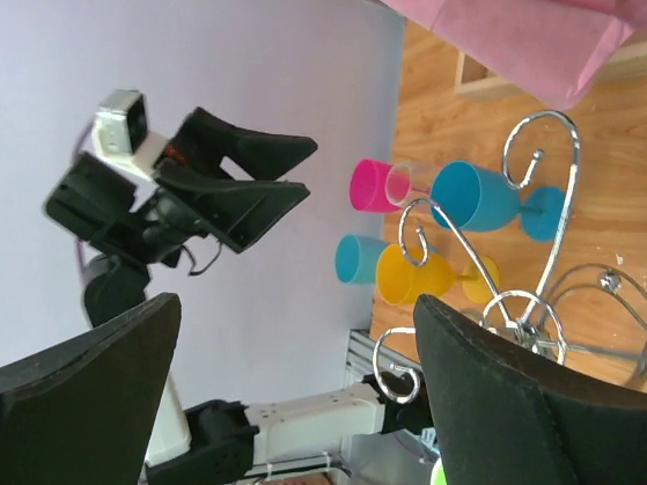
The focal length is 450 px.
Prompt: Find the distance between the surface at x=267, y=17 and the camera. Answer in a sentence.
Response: It's about 86.2 centimetres away.

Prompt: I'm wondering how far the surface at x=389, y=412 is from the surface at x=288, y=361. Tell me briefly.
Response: About 35.1 centimetres.

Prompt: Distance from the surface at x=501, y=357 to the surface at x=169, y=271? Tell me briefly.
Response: Roughly 79.9 centimetres in a straight line.

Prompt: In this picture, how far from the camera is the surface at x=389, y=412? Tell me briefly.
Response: Approximately 64.2 centimetres.

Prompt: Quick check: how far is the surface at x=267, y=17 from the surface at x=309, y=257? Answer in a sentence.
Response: That's roughly 47.8 centimetres.

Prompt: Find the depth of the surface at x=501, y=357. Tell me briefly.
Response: Somewhere near 9.2 centimetres.

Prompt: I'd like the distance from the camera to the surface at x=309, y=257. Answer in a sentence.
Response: I'd estimate 95.0 centimetres.

